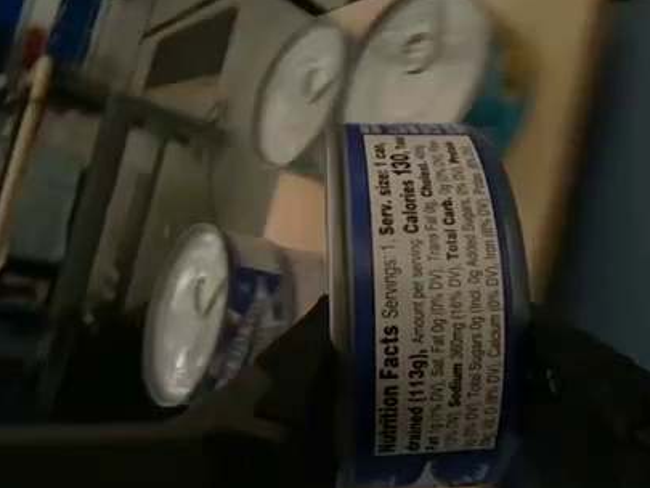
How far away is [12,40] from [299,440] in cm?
435.9

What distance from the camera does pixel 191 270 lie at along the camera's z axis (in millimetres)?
259

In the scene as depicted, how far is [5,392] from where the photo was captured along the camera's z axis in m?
2.533

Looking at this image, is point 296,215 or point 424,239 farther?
point 296,215

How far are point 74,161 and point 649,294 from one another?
2.657m

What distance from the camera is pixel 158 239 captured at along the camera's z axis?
277.1 centimetres

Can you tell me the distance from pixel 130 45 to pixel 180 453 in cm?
433.9

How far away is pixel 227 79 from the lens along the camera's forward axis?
2.603 m

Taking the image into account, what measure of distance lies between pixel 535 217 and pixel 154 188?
112.50 inches

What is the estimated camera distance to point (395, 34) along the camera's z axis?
0.227 metres

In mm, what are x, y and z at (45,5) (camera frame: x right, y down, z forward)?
(-1882, -1623, 3717)

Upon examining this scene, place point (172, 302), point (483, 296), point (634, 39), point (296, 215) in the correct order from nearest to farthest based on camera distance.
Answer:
point (483, 296), point (634, 39), point (172, 302), point (296, 215)

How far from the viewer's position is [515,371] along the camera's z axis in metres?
0.086

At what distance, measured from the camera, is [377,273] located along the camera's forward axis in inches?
3.19

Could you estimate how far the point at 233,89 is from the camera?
2.499 m

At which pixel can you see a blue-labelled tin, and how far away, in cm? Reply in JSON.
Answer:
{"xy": [422, 304], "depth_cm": 8.0}

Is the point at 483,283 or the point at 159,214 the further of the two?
the point at 159,214

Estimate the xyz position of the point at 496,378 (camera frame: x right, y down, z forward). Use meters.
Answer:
(0.028, 0.022, 0.082)
